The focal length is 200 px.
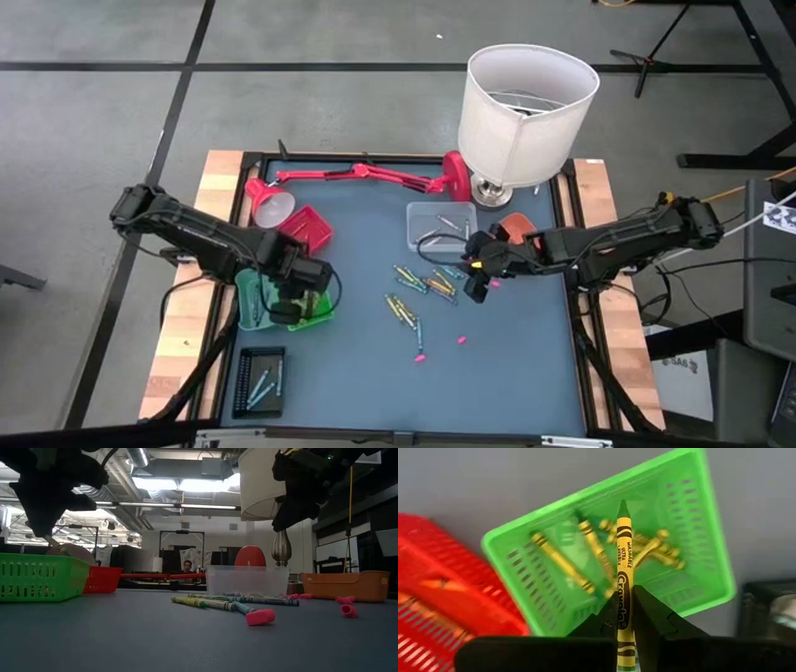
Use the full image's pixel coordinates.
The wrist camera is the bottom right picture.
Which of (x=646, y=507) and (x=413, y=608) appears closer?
(x=646, y=507)

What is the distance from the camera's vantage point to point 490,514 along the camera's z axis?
18.5cm

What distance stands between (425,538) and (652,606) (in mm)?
177

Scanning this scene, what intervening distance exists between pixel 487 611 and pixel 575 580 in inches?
3.97

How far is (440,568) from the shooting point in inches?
5.54

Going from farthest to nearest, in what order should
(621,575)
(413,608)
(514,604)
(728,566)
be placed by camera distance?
(413,608)
(514,604)
(728,566)
(621,575)

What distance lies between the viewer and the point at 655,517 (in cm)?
18.4

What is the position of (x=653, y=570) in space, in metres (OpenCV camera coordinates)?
(0.055, 0.009, 0.200)

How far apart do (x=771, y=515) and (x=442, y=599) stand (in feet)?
1.106

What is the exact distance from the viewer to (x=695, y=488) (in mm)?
132

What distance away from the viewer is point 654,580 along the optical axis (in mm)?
199

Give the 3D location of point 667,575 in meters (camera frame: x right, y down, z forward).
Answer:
(0.068, 0.013, 0.198)

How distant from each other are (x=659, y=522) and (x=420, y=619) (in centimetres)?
25.9

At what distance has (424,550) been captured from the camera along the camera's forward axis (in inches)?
5.55

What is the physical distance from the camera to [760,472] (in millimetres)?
176

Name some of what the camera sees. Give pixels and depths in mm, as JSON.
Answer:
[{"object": "green tray", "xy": [690, 522], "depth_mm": 156}, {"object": "yellow crayon", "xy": [623, 547], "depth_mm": 102}]

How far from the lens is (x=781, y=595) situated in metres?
0.159

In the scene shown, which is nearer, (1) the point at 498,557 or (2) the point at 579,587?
(1) the point at 498,557
